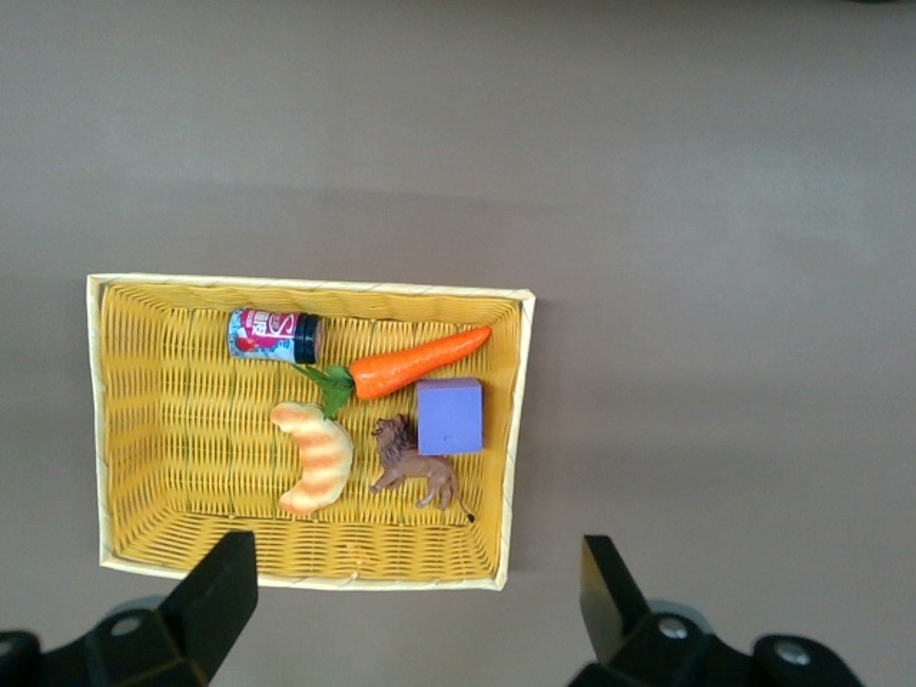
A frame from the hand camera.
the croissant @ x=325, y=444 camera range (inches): 21.0
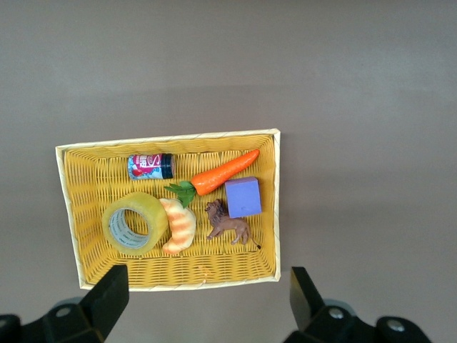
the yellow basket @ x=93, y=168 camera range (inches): 21.1
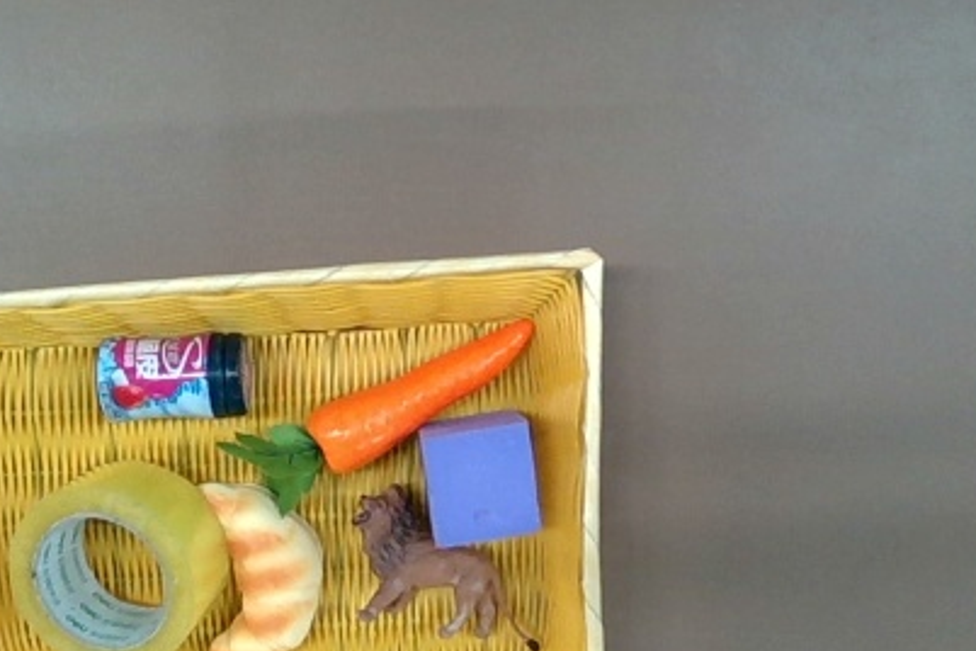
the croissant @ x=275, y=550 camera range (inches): 21.3
